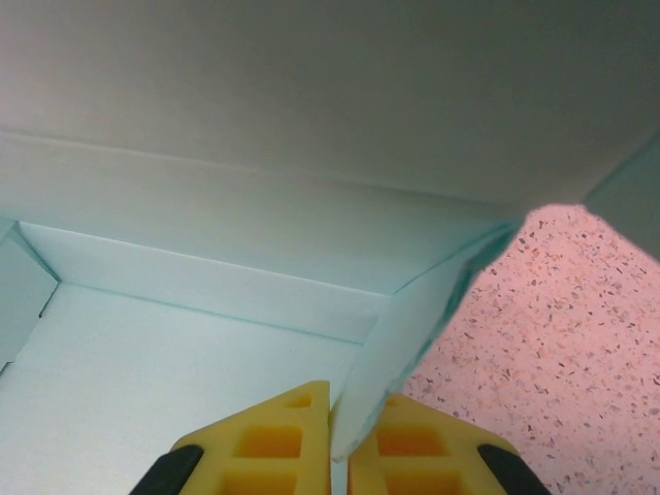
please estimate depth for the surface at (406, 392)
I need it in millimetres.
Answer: 163 millimetres.
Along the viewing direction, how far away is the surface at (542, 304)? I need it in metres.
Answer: 0.183 metres.
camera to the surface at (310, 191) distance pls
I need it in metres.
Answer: 0.077 metres.
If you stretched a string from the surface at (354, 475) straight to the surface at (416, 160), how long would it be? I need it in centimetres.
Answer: 4.6 centimetres.
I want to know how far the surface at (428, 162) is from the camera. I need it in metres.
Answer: 0.061 metres.
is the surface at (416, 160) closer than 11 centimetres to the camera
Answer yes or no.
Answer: Yes.
